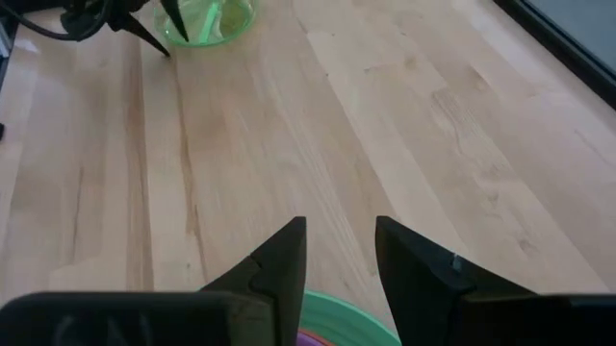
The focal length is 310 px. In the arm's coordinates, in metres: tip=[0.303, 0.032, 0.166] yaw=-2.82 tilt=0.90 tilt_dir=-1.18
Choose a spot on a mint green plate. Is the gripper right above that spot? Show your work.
Mint green plate: pixel (334, 320)
Going straight down, the gripper lands at: (337, 297)
Gap right in the image ≈ -0.003 m
Gap up in the image ≈ -0.015 m
Image right, in the arm's axes = (cos(yaw), sin(yaw)) = (cos(-2.82), sin(-2.82)) = (-0.949, -0.316)
Image up, in the arm's axes = (-sin(yaw), cos(yaw)) = (0.316, -0.949)
Move = gap right × image right + gap up × image up = -0.003 × (-0.949, -0.316) + (-0.015) × (0.316, -0.949) = (-0.002, 0.015) m
Goal = tip + move = (0.303, 0.032) + (-0.002, 0.015) = (0.301, 0.047) m
Distance to move = √((-0.002)² + 0.015²) = 0.015 m
Lined up (within 0.02 m)? 0.015 < 0.02, so yes
